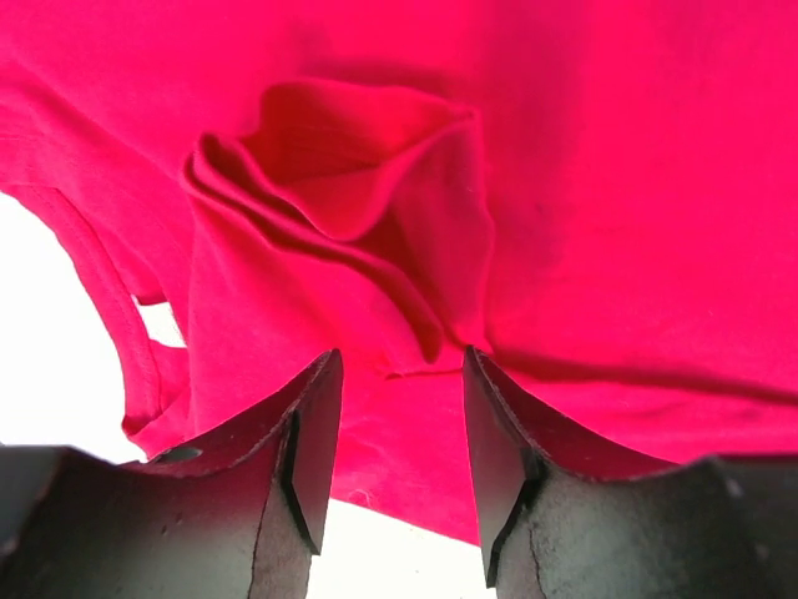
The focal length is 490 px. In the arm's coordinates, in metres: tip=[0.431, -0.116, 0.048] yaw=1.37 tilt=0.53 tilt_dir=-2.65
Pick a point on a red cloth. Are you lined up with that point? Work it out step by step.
Red cloth: pixel (552, 186)
Spot straight below the gripper: (416, 339)
Gap right in the picture ≈ 0.036 m
Gap up in the picture ≈ 0.051 m
Picture right, in the arm's axes = (cos(yaw), sin(yaw)) = (cos(1.37), sin(1.37)) = (0.199, 0.980)
Picture up, in the arm's axes = (-sin(yaw), cos(yaw)) = (-0.980, 0.199)
Move = gap right × picture right + gap up × picture up = 0.036 × (0.199, 0.980) + 0.051 × (-0.980, 0.199) = (-0.043, 0.045) m
Goal = tip + move = (0.431, -0.116) + (-0.043, 0.045) = (0.388, -0.071) m
Distance to move = √((-0.043)² + 0.045²) = 0.062 m
Lined up (within 0.02 m)? 0.062 ≥ 0.02, so no
